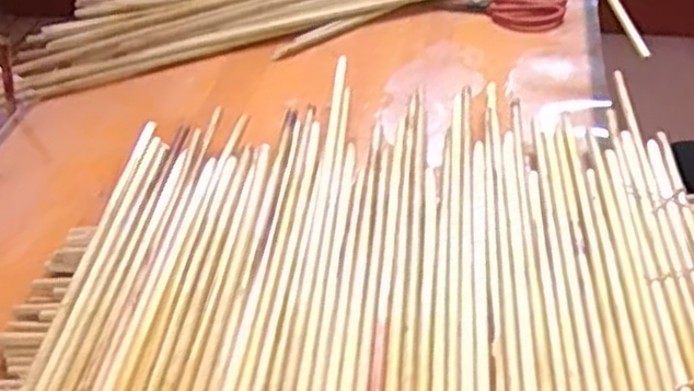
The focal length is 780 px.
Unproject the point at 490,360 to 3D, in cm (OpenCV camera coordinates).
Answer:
(9.1, 10.5, 49.4)

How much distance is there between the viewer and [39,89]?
82.5cm

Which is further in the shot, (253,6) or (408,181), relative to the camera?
(253,6)

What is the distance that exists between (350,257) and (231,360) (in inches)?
4.77

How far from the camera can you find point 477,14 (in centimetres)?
88.5

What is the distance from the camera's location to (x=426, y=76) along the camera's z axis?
31.18 inches

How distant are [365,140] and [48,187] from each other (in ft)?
0.97

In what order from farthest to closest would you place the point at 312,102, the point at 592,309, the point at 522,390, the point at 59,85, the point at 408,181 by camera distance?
the point at 59,85 → the point at 312,102 → the point at 408,181 → the point at 592,309 → the point at 522,390

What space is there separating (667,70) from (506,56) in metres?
0.69

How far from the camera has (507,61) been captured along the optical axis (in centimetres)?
80.7

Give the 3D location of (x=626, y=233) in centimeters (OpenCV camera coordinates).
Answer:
(20.7, 2.8, 57.7)

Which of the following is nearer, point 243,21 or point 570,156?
point 570,156

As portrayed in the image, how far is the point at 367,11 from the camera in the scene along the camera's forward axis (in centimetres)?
90.4

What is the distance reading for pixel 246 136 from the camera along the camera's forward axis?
70.1 cm

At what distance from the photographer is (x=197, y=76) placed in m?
0.84

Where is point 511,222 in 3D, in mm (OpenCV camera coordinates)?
(126, 21, 596)

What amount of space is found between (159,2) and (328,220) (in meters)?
0.45

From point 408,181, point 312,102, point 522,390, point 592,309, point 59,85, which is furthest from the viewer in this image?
point 59,85

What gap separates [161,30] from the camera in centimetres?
88.0

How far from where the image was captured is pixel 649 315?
519 mm

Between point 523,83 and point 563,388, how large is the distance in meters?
0.38

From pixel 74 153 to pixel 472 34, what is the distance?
0.44m

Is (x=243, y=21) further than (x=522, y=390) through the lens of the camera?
Yes
